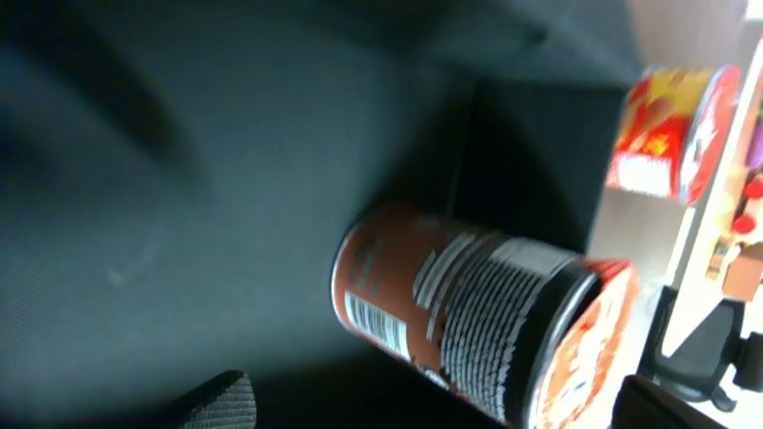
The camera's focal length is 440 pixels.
For pointing at the container at <682, 100>, the required shift in the wrist image is up.
Along the tool axis, the container at <682, 100> sits beyond the tool tip by 146 mm.
